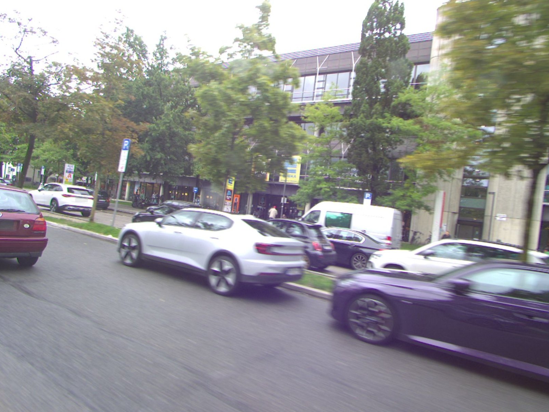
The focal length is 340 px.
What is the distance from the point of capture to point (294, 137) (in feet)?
28.5

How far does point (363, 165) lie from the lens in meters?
25.6

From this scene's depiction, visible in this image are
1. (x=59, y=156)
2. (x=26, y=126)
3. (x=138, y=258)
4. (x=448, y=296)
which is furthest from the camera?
(x=59, y=156)

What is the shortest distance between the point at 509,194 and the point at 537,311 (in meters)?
26.8

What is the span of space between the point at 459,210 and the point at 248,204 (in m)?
22.8

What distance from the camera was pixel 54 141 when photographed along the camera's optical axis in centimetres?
1959

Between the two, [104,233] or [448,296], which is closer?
[448,296]

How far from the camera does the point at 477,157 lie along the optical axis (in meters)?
6.89

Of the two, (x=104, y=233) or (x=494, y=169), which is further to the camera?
(x=104, y=233)

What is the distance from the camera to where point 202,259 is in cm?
648

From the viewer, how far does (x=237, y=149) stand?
9331 mm

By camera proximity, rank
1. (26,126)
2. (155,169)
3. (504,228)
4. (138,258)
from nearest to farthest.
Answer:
(138,258), (26,126), (504,228), (155,169)

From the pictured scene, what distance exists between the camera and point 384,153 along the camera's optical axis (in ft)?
81.2

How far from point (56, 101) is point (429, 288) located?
1872 centimetres

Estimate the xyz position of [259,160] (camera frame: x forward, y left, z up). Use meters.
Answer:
(11.18, 0.48, 1.44)

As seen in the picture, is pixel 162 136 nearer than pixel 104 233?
No

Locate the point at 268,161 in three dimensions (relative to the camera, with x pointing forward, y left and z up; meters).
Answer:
(10.81, 0.20, 1.36)

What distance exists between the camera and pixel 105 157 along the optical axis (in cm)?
1383

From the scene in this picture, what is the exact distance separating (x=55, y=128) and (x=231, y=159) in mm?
12214

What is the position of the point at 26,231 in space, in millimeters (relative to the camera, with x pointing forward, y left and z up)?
(5240, 3741, -368)

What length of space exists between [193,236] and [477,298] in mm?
4898

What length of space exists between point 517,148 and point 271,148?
6042 millimetres

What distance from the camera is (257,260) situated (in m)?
5.98
